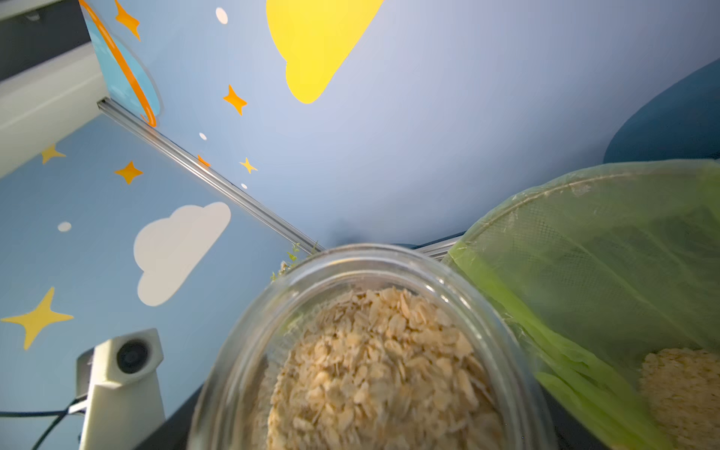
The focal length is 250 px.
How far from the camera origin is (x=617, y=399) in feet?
0.86

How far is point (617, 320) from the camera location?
0.27 meters

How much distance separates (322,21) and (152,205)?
65.2cm

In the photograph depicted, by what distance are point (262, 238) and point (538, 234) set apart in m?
0.77

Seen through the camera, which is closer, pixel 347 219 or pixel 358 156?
pixel 358 156

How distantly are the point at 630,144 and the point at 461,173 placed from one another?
0.22 m

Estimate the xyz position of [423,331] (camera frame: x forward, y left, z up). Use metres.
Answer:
(0.082, -0.020, -0.036)

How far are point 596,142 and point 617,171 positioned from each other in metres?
0.23

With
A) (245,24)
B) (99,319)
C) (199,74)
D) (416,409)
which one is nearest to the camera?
(416,409)

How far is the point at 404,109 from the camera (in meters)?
0.42

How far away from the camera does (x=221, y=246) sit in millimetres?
755

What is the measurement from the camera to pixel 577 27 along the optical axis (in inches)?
10.84

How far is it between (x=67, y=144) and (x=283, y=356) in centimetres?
90.0

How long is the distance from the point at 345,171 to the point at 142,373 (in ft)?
1.48

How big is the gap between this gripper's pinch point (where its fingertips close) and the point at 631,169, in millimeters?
215

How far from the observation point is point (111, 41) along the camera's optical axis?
52.9cm

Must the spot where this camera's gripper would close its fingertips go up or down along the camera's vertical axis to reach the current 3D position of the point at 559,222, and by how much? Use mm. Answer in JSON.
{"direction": "up", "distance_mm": 40}

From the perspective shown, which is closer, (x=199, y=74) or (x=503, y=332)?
(x=503, y=332)

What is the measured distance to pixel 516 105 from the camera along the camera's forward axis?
0.35m

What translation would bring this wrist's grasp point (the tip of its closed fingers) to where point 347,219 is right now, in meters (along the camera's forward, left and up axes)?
(0.613, 0.037, 0.027)

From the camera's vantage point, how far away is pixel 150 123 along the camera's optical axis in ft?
2.27

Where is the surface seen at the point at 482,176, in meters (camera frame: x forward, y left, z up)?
(0.458, -0.220, 0.057)

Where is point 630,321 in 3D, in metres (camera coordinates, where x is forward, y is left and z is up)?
(0.266, -0.285, -0.111)

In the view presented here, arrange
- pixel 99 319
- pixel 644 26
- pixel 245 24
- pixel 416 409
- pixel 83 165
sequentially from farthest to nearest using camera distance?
pixel 83 165 → pixel 99 319 → pixel 245 24 → pixel 644 26 → pixel 416 409

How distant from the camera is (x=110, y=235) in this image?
2.035 feet

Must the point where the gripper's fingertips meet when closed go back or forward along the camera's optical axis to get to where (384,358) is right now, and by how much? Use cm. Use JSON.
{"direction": "back", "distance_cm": 1.7}

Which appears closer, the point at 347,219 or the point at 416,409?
the point at 416,409
